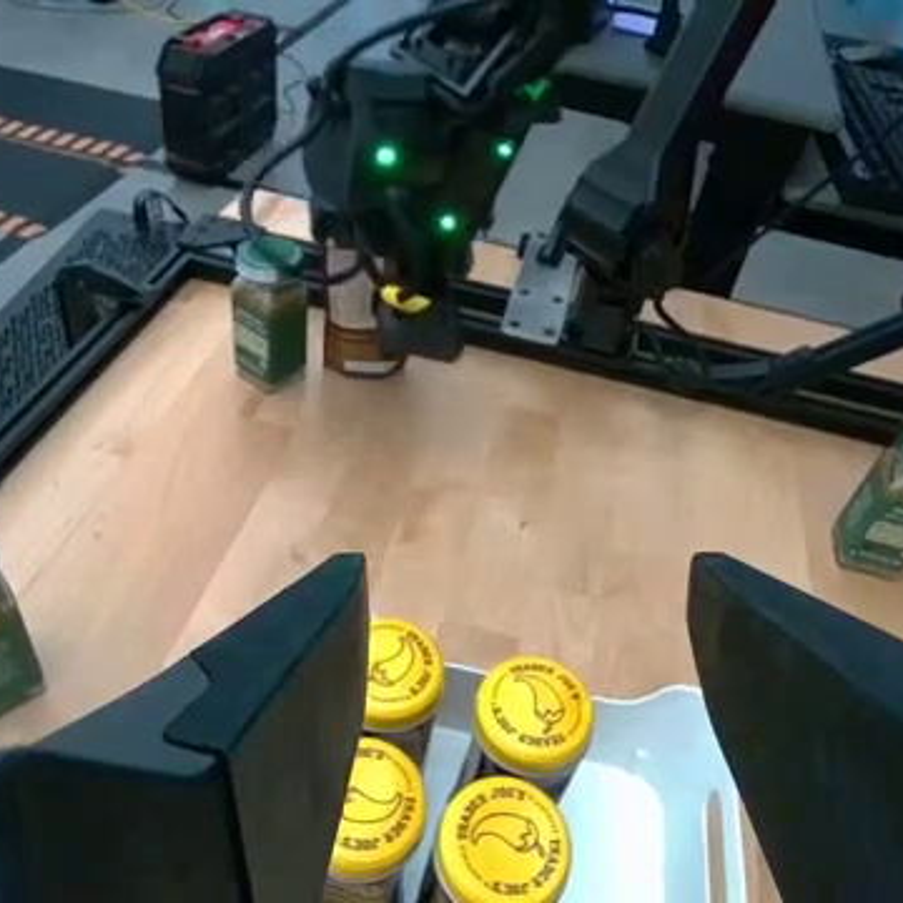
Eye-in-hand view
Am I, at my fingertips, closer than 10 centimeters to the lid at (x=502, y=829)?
no
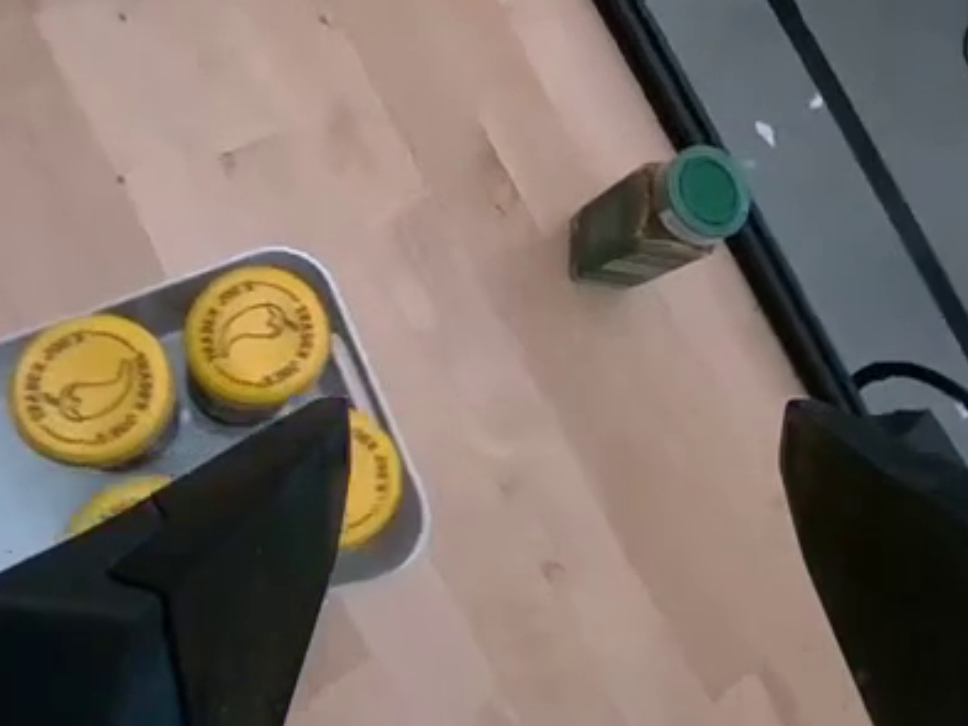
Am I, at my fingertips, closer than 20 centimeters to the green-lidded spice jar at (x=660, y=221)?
no
